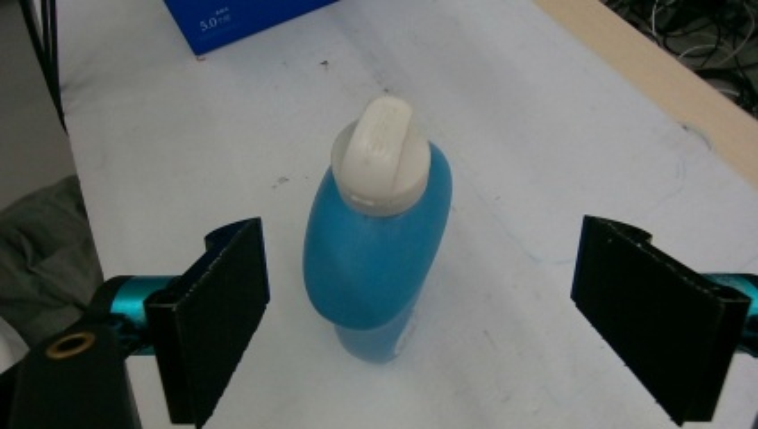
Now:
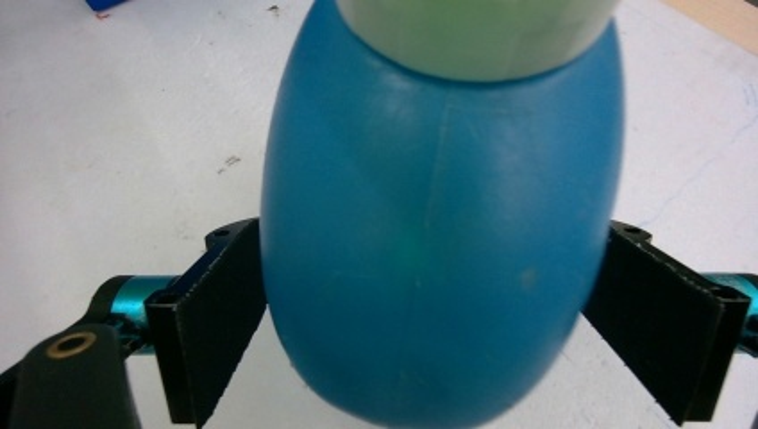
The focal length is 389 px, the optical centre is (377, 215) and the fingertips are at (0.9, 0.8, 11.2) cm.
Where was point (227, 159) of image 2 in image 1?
[280, 179]
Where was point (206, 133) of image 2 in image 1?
[266, 157]
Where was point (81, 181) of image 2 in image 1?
[180, 183]
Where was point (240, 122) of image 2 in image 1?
[291, 152]
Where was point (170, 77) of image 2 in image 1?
[245, 112]
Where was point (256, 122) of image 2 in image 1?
[302, 152]
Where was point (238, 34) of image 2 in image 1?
[296, 82]
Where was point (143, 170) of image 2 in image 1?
[222, 180]
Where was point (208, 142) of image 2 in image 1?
[267, 164]
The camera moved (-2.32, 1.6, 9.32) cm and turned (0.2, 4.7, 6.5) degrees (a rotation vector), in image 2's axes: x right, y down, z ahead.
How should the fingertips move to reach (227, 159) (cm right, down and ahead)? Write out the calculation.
In image 1: (280, 179)
Lens distortion: small
With the camera's turn undone = (280, 179) rotated by (-0.2, -4.7, -6.5) degrees = (242, 193)
Parallax in y = 193 - 159 = 34 px
Pixels from centre = 193 - 215 = -22 px
Depth = (focal length × move down - pixels from centre × move ahead) / parallax = (389 × 1.6 - (-22) × 9.32) / 34 = (622.4 - (-205.04)) / 34 = 827.44 / 34 = 24.3 cm
Right of the camera = (x - centre x) × depth / focal length = (227 - 377) × 24.3 / 389 = -9.4 cm
Down from the camera = (y - centre y) × depth / focal length = (159 - 215) × 24.3 / 389 = -3.5 cm
Offset = (right, down, depth) - fingertips = (-9.4, -3.5, 24.3) - (0.9, 0.8, 11.2) = (-10.3, -4.3, 13.1) cm
If I closed now, would that point be between the fingertips? no
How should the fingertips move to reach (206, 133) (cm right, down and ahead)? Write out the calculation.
In image 1: (266, 157)
Lens distortion: small
With the camera's turn undone = (266, 157) rotated by (-0.2, -4.7, -6.5) degrees = (225, 172)
Parallax in y = 172 - 133 = 39 px
Pixels from centre = 172 - 215 = -43 px
Depth = (focal length × move down - pixels from centre × move ahead) / parallax = (389 × 1.6 - (-43) × 9.32) / 39 = (622.4 - (-400.76)) / 39 = 1023.16 / 39 = 26.2 cm
Right of the camera = (x - centre x) × depth / focal length = (206 - 377) × 26.2 / 389 = -11.5 cm
Down from the camera = (y - centre y) × depth / focal length = (133 - 215) × 26.2 / 389 = -5.5 cm
Offset = (right, down, depth) - fingertips = (-11.5, -5.5, 26.2) - (0.9, 0.8, 11.2) = (-12.4, -6.3, 15.0) cm
If I closed now, would that point be between the fingertips? no
